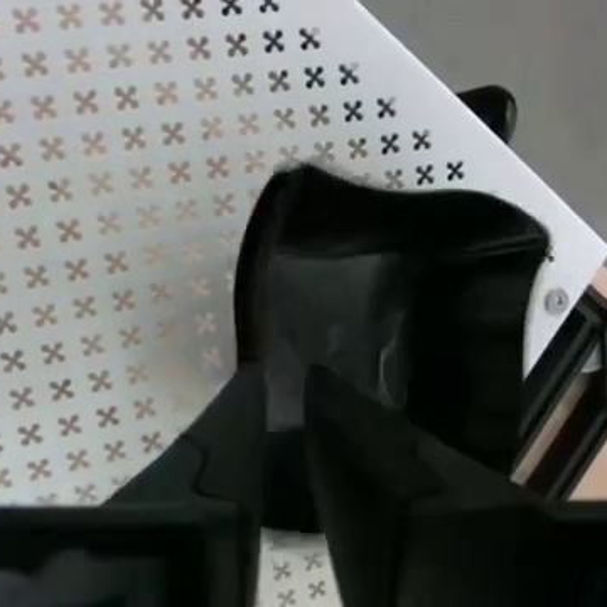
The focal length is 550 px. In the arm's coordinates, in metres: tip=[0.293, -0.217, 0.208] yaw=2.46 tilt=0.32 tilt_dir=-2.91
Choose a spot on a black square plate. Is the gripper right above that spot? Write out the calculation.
Black square plate: pixel (390, 321)
Going straight down, the gripper lands at: (237, 337)
Gap right in the image ≈ 0.049 m
Gap up in the image ≈ 0.005 m
Image right, in the arm's axes = (cos(yaw), sin(yaw)) = (cos(2.46), sin(2.46)) = (-0.777, 0.630)
Image up, in the arm's axes = (-sin(yaw), cos(yaw)) = (-0.630, -0.777)
Move = gap right · image right + gap up · image up = 0.049 · (-0.777, 0.630) + 0.005 · (-0.630, -0.777) = (-0.041, 0.027) m
Target = tip + move = (0.293, -0.217) + (-0.041, 0.027) = (0.252, -0.190) m
Length of the move = √((-0.041)² + 0.027²) = 0.049 m
Lined up (within 0.02 m)? 0.049 ≥ 0.02, so no
